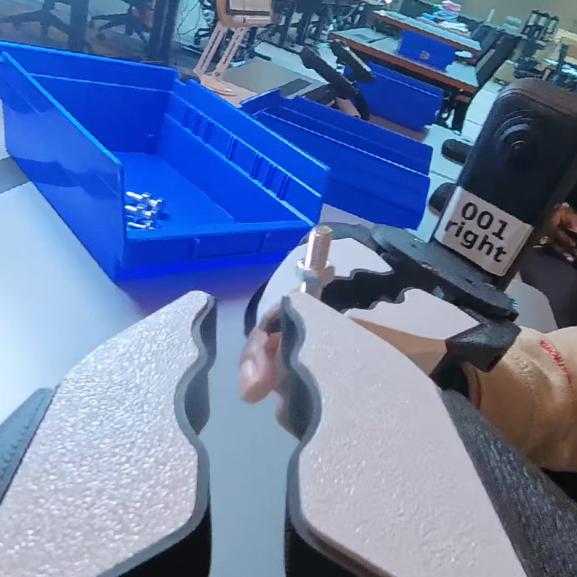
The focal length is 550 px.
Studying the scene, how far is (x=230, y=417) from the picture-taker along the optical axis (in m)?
0.35

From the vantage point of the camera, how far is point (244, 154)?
1.951 ft

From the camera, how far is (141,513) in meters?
0.07

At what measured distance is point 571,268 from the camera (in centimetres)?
99.7

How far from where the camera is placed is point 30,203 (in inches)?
19.87

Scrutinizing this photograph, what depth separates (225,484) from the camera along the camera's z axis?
0.992 ft

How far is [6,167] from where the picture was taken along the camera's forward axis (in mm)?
550

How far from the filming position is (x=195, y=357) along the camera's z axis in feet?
0.33
